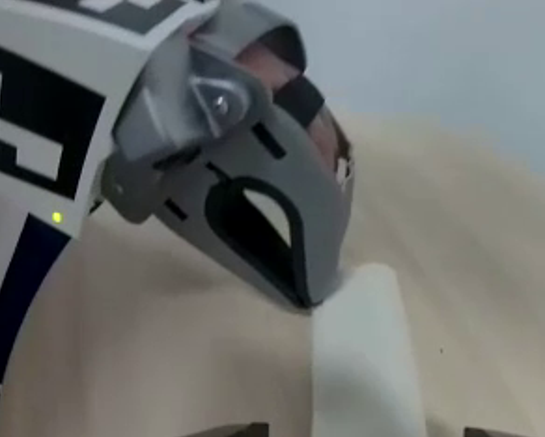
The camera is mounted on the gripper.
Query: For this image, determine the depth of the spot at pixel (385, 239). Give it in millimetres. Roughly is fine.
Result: 243 mm.
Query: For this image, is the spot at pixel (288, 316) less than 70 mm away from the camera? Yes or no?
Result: no
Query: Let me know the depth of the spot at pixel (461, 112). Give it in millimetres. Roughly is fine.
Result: 727 mm or so.
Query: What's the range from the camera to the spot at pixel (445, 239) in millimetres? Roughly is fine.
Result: The depth is 246 mm.
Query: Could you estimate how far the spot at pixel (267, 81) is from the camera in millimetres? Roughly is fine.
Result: That's 123 mm.
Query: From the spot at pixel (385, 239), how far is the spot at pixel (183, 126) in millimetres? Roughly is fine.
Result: 203 mm
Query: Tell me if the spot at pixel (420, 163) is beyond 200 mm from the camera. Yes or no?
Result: yes
